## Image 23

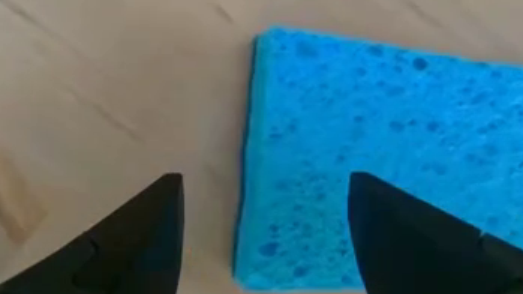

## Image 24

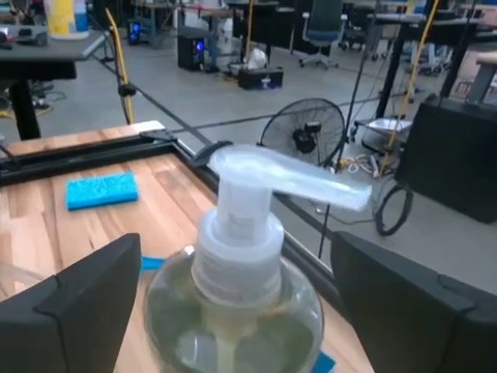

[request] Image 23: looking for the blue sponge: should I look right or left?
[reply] right
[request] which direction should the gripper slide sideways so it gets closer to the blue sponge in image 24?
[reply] left
